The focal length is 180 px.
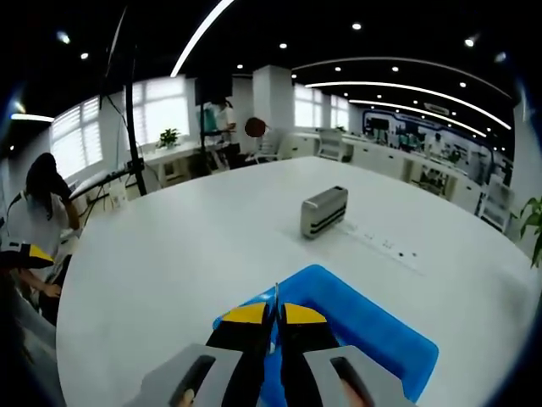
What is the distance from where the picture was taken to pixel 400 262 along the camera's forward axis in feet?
0.774

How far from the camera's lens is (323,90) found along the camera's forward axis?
4794 mm

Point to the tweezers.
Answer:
(277, 296)

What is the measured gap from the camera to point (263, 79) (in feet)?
10.493

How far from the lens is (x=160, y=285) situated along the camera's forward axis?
20.5cm

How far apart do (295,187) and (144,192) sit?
68.0cm

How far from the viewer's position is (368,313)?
130mm

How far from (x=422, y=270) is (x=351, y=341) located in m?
0.187

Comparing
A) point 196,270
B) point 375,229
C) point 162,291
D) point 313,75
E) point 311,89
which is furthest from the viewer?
point 311,89

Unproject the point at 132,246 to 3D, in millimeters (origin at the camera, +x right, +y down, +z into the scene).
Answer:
(-282, 59, 274)

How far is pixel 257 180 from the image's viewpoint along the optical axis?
590 mm

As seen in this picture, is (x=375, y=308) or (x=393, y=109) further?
(x=393, y=109)

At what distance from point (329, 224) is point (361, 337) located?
209mm

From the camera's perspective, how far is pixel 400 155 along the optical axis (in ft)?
5.911

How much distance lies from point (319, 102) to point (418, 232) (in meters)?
6.089

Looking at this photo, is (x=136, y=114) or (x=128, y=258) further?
(x=136, y=114)

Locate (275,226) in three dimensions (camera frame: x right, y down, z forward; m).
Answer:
(0.004, 0.019, 0.339)

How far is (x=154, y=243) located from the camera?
0.286 meters
